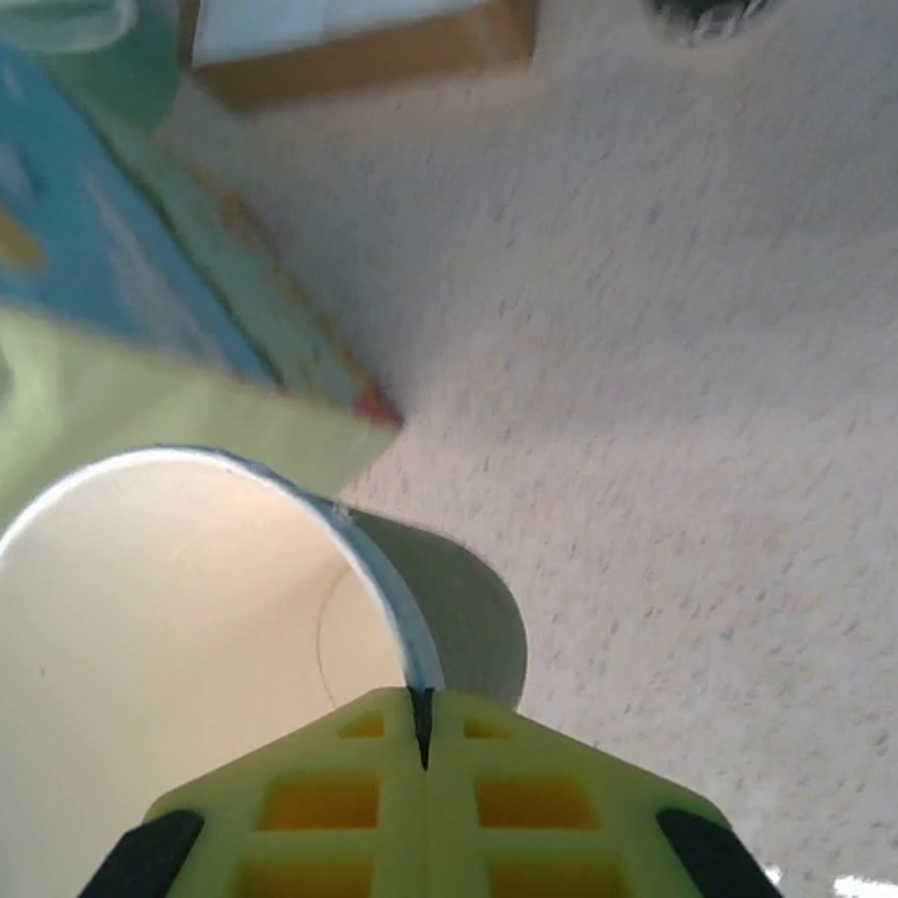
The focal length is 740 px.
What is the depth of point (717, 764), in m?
0.33
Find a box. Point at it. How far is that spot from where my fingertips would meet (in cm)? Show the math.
Where the fingertips would meet: pixel (427, 728), depth ≈ 9.3 cm
Box: pixel (328, 55), depth ≈ 41.0 cm
Ahead = object depth − fingertip depth = 41.0 − 9.3 = 31.7 cm
Right of the fingertips ≈ -5.1 cm
Down from the fingertips ≈ -26.1 cm
Distance = √(ahead² + right² + down²) = √(31.7² + (-5.1)² + (-26.1)²) = 41.4 cm
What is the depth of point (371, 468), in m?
0.42
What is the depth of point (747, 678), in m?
0.33
